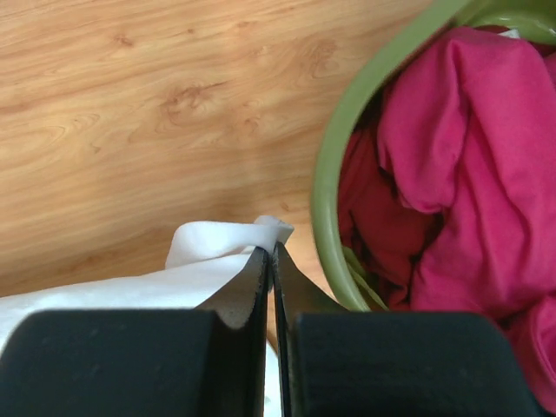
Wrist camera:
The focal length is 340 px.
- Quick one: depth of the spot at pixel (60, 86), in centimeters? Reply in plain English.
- Relative to the camera, the spot at pixel (60, 86) sits at a depth of 28.2 cm.
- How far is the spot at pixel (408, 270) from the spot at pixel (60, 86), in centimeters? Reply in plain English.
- Measured in 3D, the distance from the spot at pixel (408, 270) to the spot at pixel (60, 86) is 31.5 cm.
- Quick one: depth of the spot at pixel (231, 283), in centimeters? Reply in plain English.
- From the lens, the spot at pixel (231, 283) is about 9.6 cm away.
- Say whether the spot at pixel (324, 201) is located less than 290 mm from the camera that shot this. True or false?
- True.
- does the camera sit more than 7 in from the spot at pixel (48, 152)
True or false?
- True.
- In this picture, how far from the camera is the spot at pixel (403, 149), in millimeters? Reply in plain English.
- The distance from the camera to the spot at pixel (403, 149) is 190 mm.
